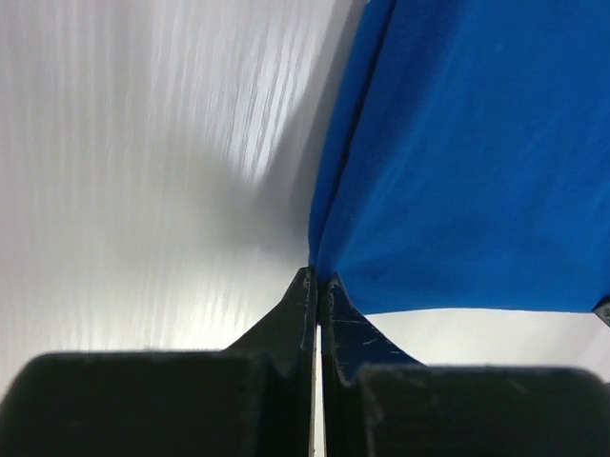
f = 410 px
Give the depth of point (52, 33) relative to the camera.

about 10.2 centimetres

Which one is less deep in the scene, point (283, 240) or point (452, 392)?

point (452, 392)

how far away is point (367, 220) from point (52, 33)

about 10.7 centimetres

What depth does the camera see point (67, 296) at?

about 13.6 centimetres

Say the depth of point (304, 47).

about 12.8 centimetres

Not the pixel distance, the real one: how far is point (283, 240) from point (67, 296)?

about 7.6 centimetres

